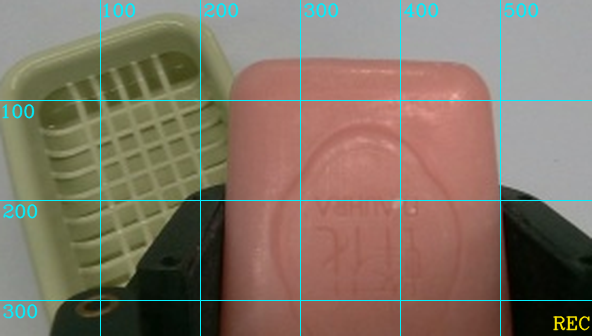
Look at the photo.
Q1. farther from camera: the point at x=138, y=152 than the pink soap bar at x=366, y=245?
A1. yes

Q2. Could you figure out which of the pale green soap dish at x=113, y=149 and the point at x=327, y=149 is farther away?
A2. The pale green soap dish at x=113, y=149 is more distant.

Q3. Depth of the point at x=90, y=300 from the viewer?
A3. Its depth is about 67 mm.

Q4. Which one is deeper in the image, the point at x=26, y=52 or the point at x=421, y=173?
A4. The point at x=26, y=52 is further.

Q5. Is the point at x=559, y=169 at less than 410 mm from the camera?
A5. yes

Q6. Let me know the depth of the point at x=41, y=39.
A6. 221 mm, roughly.

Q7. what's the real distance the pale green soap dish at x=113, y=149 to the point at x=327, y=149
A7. Best guess: 124 mm.

